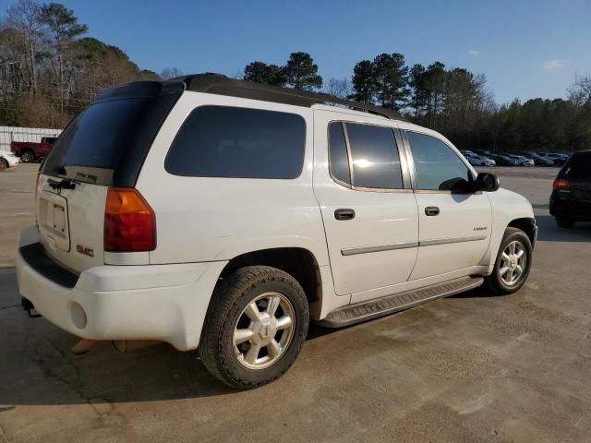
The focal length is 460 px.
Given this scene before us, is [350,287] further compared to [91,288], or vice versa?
[350,287]

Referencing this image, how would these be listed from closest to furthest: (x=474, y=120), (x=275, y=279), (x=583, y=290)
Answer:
(x=275, y=279) < (x=583, y=290) < (x=474, y=120)

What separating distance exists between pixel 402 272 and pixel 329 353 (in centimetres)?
87

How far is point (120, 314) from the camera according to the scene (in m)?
2.34

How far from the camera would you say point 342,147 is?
3297mm

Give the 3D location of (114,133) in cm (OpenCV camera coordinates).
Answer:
(-104, -51, 262)

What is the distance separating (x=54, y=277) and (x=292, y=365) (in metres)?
1.59

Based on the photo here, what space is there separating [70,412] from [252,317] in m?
1.15

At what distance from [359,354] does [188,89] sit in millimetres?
2228

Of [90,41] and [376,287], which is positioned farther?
[90,41]

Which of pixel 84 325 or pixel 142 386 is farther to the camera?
pixel 142 386

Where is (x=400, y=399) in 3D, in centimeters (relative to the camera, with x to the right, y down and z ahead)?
(65, 111, 285)

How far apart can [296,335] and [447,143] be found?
2373 mm

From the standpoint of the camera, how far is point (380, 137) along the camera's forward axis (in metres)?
3.64

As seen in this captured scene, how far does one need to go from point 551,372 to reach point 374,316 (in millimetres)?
1305

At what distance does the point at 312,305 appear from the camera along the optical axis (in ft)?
10.6

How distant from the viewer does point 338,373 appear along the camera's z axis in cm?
314

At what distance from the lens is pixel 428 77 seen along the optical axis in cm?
7525

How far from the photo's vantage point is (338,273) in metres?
3.19

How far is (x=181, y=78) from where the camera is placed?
9.04 ft

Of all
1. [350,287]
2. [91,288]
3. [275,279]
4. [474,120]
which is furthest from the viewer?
[474,120]

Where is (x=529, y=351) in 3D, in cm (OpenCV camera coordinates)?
(184, 102, 360)

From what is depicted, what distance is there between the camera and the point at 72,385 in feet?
9.49
